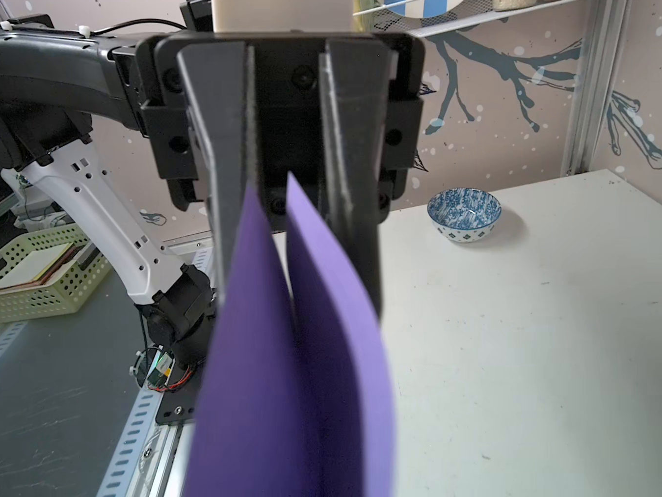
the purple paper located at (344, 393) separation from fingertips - 5.1 centimetres.
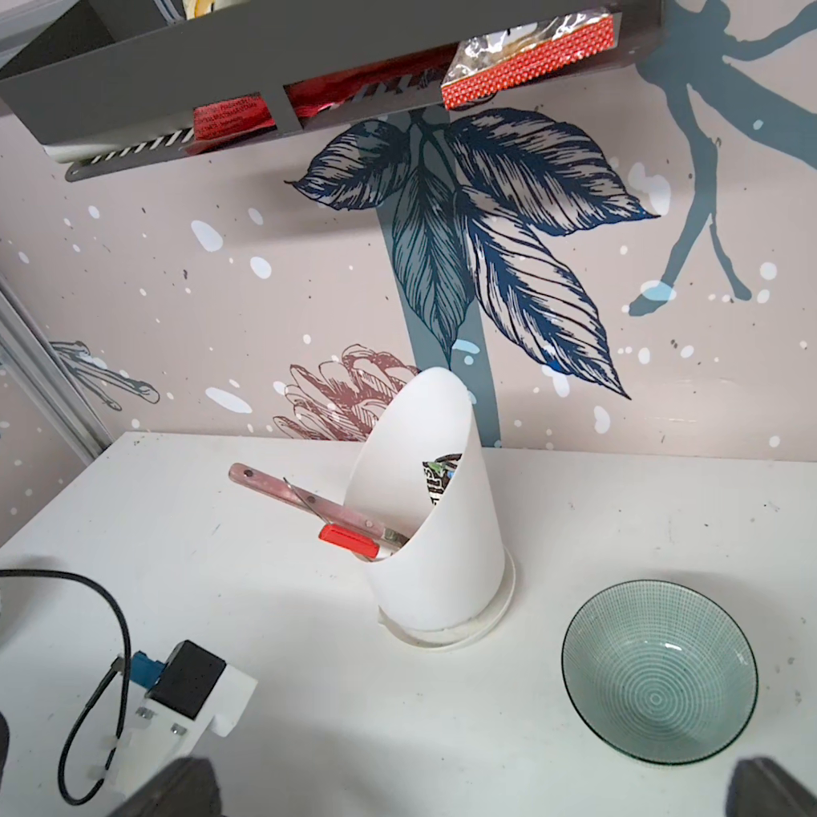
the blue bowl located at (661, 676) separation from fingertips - 30.3 centimetres.
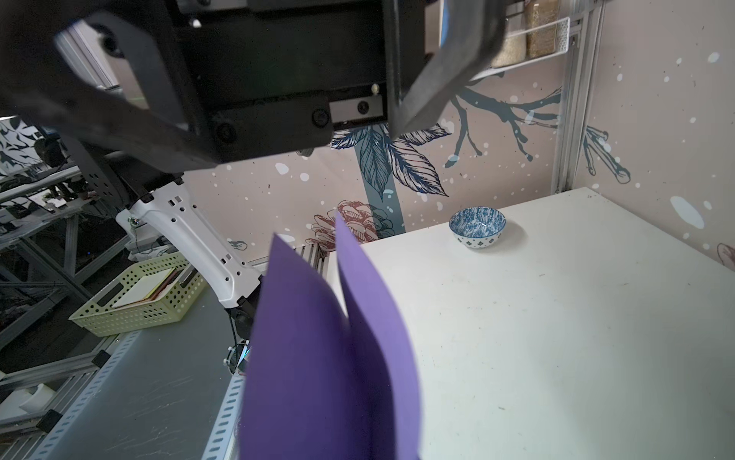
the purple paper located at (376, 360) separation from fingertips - 2.9 centimetres.
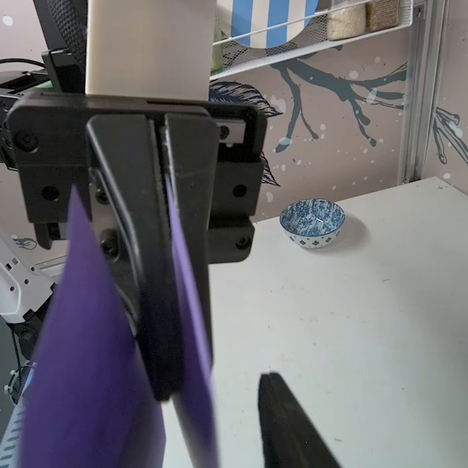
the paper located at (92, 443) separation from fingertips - 4.7 centimetres.
